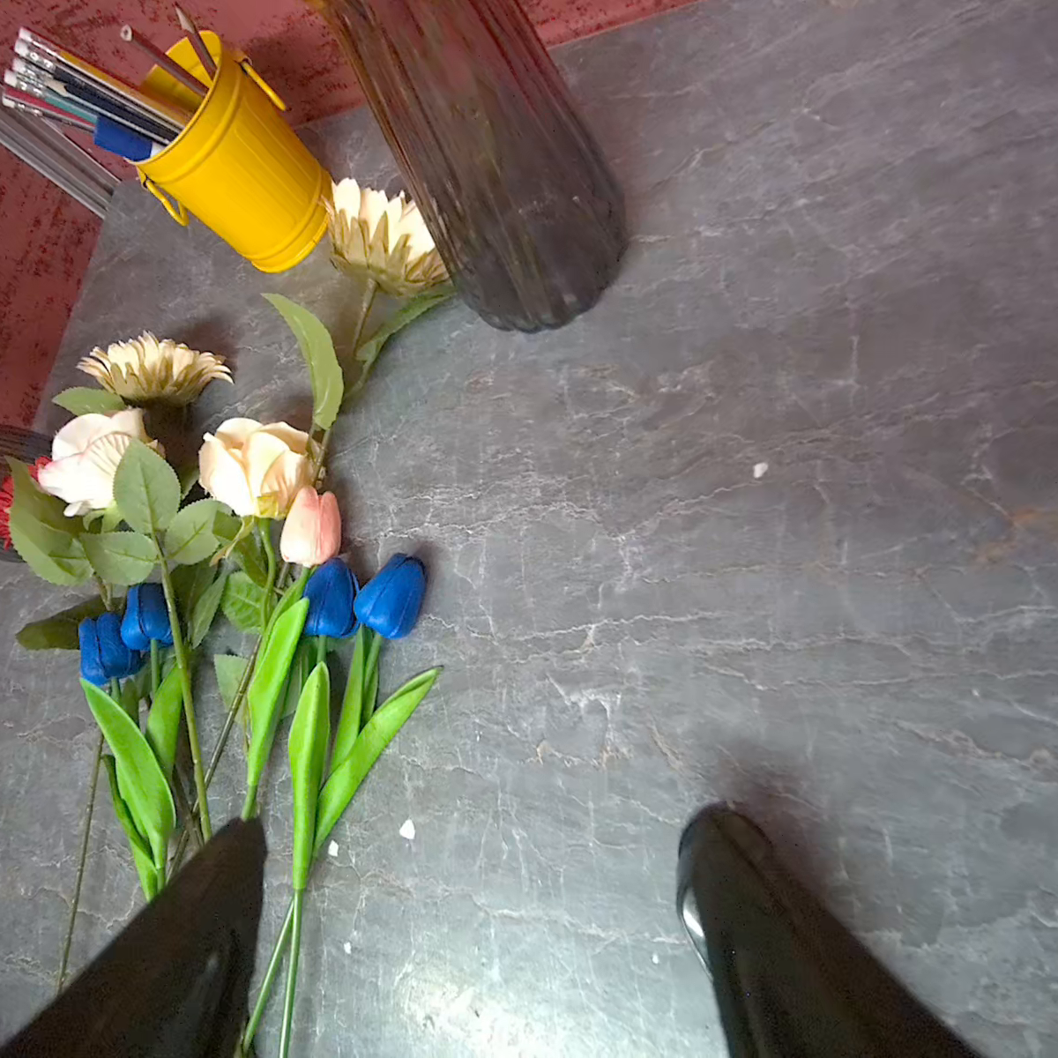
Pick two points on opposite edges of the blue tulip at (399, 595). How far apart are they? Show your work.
Physical size ≈ 4.1 cm
Edge pixels: (370, 627), (424, 568)
Apparent size = √((424 − 370)² + (627 − 568)²) = 80 px
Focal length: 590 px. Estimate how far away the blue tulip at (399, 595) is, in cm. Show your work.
Depth = focal length × physical size ÷ apparent size = 590 × 4.1 ÷ 80 = 30.2 cm
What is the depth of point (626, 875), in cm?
25.8
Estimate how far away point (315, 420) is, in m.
0.38
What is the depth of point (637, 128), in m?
0.36
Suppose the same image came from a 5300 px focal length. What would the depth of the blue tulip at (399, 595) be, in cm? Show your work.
Depth = focal length × physical size ÷ apparent size = 5300 × 4.1 ÷ 80 = 271.6 cm
